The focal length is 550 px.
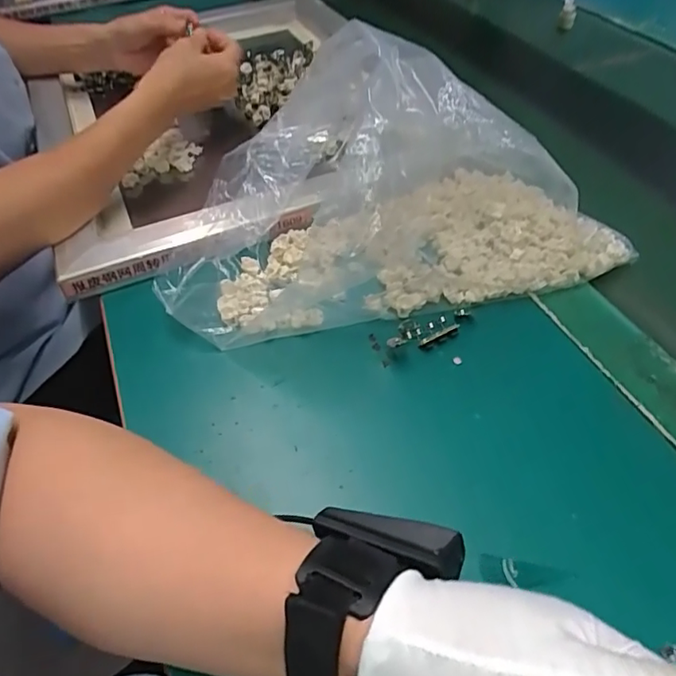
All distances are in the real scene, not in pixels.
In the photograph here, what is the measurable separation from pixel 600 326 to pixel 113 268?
373 millimetres

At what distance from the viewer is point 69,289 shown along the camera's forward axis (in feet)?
1.417

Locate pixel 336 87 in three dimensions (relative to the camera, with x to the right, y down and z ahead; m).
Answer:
(-0.001, -0.184, 0.404)

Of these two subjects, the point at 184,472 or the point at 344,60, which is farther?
the point at 344,60

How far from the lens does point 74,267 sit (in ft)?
1.409

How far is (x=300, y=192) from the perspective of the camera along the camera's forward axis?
1.504 ft

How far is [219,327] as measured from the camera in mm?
401

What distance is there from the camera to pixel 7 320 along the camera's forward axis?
0.549 metres

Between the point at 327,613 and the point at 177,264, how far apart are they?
0.293 metres

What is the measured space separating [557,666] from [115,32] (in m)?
0.736

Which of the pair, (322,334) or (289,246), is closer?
(322,334)

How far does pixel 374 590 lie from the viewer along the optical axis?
0.210 m

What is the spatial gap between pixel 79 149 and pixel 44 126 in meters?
0.360

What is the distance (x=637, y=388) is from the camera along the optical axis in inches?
14.20

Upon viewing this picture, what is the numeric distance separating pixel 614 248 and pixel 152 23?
56.2 cm

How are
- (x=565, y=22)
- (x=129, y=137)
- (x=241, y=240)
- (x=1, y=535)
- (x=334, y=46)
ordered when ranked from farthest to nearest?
1. (x=565, y=22)
2. (x=129, y=137)
3. (x=241, y=240)
4. (x=334, y=46)
5. (x=1, y=535)

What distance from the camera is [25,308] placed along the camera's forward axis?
0.558 metres

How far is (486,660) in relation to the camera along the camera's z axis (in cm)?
17.7

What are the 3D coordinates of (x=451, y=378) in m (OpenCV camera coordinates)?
(0.082, 0.029, 0.398)

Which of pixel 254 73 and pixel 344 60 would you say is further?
pixel 254 73

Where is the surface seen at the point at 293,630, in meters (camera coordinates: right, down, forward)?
(-0.017, 0.110, 0.208)

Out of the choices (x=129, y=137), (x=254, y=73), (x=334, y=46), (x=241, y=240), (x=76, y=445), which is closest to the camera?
(x=76, y=445)

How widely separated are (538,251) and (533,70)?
1.642ft
